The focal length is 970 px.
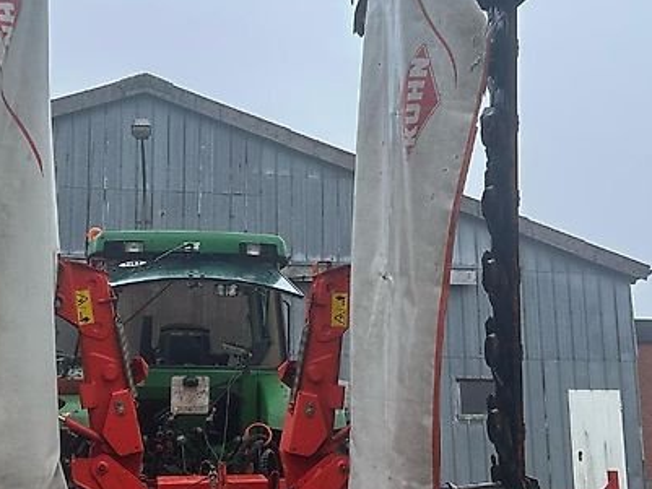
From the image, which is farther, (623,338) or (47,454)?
(623,338)

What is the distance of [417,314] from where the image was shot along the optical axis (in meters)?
3.81

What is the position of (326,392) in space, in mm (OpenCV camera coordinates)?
(-3, 755, 4965)

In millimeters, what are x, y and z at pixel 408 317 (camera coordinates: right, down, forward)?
(319, 286, 3835)

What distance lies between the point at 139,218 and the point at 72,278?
41.0ft

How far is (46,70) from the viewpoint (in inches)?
153

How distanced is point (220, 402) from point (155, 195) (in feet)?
39.4

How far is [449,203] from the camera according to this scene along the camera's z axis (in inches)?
151

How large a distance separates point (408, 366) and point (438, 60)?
4.00 feet

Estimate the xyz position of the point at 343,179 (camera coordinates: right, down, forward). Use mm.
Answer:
(318, -1216, 18363)

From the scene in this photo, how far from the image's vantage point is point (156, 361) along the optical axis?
607cm

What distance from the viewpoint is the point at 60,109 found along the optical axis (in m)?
17.4

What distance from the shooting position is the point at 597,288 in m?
19.3

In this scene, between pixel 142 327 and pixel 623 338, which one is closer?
pixel 142 327

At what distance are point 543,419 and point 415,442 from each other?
50.1 feet

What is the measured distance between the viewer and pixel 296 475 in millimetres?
4897

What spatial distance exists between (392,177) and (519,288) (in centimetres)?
91

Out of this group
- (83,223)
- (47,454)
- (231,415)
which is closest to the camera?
(47,454)

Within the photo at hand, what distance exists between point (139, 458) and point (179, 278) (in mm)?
1450

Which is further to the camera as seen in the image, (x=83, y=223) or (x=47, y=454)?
(x=83, y=223)

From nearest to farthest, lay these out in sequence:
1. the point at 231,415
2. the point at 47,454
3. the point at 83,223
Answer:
the point at 47,454 < the point at 231,415 < the point at 83,223

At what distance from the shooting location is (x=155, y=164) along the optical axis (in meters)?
17.7

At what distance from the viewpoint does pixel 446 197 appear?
152 inches
